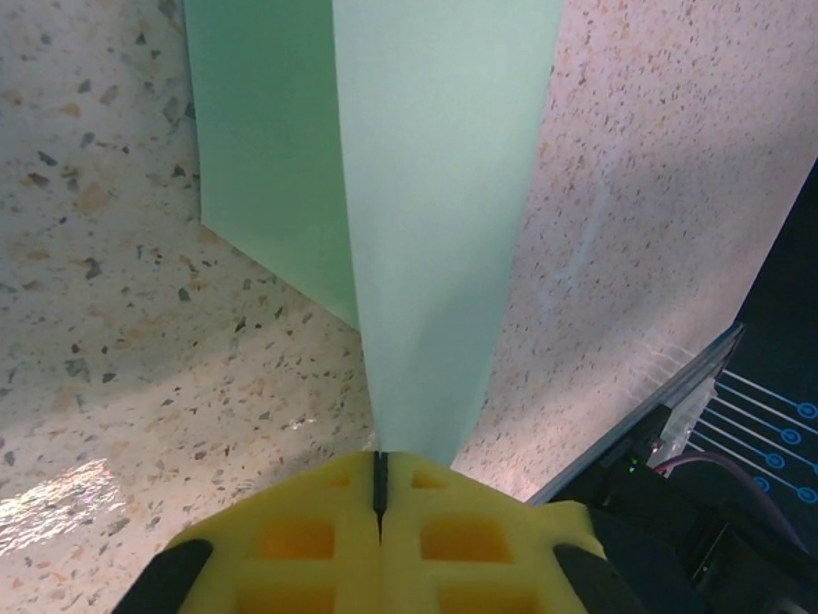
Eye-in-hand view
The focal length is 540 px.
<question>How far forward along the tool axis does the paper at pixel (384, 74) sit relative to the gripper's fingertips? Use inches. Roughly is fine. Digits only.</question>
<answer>2</answer>
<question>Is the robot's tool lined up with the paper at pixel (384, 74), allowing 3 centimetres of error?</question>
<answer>No.</answer>
